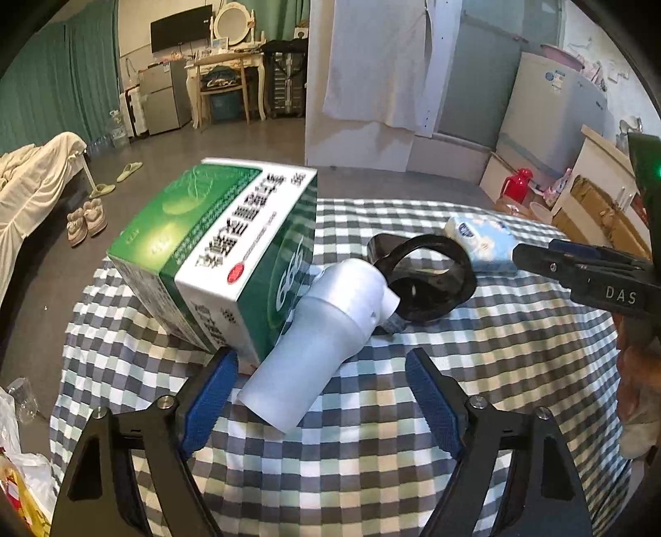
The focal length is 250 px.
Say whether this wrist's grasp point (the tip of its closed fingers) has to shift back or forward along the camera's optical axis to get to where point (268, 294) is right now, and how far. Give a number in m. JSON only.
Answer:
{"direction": "back", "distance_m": 0.026}

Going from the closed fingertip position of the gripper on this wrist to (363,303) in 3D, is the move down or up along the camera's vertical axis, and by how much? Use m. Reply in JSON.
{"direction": "up", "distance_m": 0.025}

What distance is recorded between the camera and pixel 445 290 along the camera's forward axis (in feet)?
0.48

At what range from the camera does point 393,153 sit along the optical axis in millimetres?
1272

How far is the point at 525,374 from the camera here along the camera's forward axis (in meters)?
0.13

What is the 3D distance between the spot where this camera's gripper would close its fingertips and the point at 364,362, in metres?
0.03

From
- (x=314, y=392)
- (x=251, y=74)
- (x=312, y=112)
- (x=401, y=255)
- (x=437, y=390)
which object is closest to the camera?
(x=437, y=390)

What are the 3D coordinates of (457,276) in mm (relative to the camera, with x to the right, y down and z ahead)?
(84, -4, 142)

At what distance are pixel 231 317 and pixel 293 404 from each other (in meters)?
0.05

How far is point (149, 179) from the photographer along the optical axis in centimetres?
128.3

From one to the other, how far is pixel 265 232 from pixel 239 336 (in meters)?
0.04

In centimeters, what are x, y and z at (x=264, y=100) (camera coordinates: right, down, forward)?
(-51.5, -168.0, 186.2)

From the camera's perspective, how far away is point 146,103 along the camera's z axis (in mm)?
1633

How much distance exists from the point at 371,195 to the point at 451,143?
2.265 ft

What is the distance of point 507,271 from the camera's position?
0.18 meters

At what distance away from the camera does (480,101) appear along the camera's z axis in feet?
3.22

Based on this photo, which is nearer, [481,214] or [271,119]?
[481,214]

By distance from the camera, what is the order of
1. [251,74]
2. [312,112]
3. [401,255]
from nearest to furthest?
[401,255] < [312,112] < [251,74]

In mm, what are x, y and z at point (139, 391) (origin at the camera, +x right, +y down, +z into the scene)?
(-107, 63, 112)

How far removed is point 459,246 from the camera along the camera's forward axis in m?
0.14

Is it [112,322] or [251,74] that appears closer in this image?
[112,322]

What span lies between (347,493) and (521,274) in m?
0.23

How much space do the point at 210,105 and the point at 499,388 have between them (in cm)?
283.9

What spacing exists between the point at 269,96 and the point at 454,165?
172.0 centimetres

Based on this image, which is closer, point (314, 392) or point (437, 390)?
point (437, 390)

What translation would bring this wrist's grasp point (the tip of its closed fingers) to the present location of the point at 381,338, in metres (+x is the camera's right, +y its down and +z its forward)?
(0.037, -0.001, 0.020)

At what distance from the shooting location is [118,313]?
134 mm
